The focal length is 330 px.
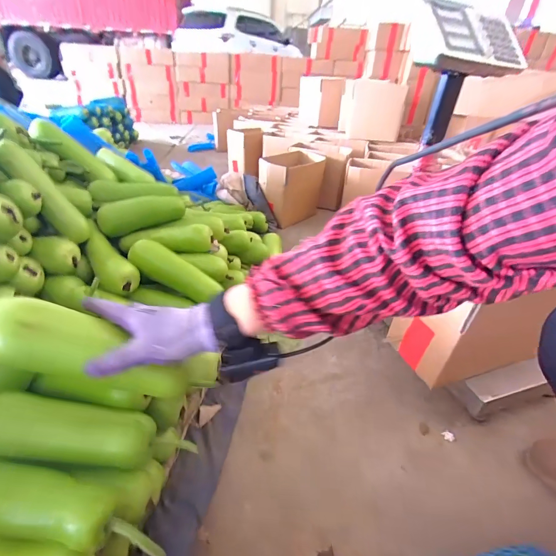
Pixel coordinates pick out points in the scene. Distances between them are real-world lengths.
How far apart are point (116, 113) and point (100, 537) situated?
2324 mm

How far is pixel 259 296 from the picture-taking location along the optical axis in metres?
0.328

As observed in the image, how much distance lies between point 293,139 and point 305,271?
141.5cm

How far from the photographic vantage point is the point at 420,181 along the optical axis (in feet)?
0.958

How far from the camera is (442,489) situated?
508 mm

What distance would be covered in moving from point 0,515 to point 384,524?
484 mm

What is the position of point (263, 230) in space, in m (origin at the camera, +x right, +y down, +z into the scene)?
(-0.054, -0.167, 1.177)

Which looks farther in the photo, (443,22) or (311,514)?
(443,22)

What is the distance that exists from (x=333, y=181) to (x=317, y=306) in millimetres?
1150

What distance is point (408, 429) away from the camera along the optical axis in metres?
0.598

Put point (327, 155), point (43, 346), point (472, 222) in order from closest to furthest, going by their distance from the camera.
1. point (472, 222)
2. point (43, 346)
3. point (327, 155)

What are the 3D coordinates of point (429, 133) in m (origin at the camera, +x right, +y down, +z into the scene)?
(0.333, -0.315, 0.743)

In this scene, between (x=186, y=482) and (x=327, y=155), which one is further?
(x=327, y=155)

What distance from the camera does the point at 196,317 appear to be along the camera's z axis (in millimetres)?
333

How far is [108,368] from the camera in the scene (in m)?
0.322

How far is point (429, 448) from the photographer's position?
0.568 metres

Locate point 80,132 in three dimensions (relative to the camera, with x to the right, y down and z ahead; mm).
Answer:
(-548, -401, 922)

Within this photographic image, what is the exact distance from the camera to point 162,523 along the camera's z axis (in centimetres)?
40.6

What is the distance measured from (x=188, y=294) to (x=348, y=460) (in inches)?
17.20

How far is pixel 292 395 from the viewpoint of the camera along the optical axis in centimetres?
63.5

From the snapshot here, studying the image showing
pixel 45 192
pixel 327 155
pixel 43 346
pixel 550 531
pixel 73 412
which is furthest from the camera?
pixel 327 155

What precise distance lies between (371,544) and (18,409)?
1.626 feet

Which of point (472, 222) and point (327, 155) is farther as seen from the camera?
point (327, 155)
